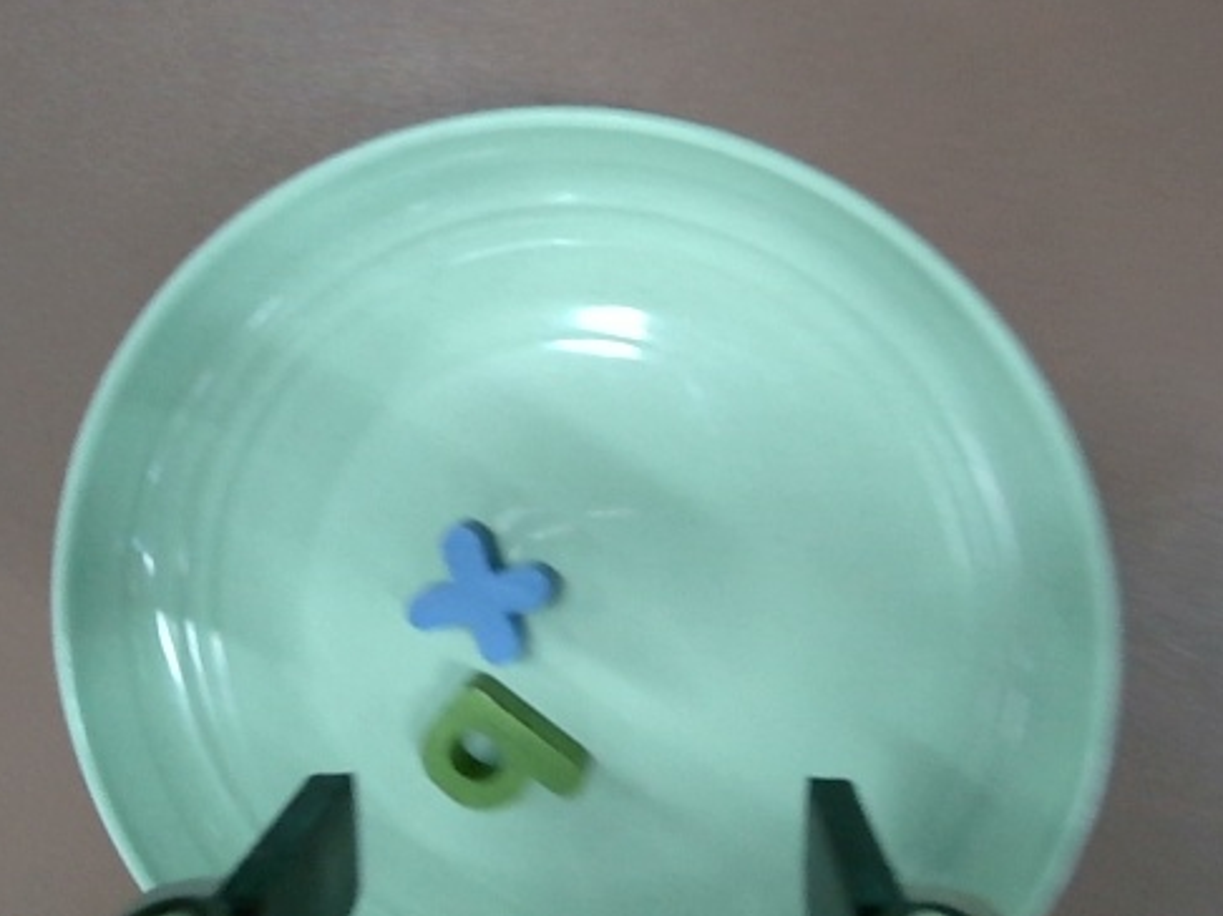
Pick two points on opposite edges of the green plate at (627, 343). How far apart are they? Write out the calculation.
Physical span ~ 19.7 cm
Edge pixels: (56, 591), (1113, 591)
Apparent span = 1113 - 56 = 1057 px
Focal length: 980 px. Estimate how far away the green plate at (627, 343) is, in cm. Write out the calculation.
Depth = focal length * physical span / apparent span = 980 * 19.7 / 1057 = 18.3 cm
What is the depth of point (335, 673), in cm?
20.7
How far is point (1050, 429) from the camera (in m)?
0.167
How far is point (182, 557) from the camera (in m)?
0.199
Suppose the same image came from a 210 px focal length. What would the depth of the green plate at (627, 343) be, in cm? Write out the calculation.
Depth = focal length * physical span / apparent span = 210 * 19.7 / 1057 = 3.9 cm
